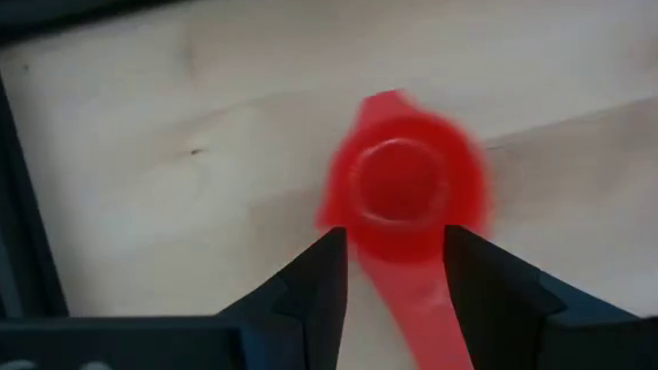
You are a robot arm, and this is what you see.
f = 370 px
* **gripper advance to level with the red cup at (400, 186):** 5 cm
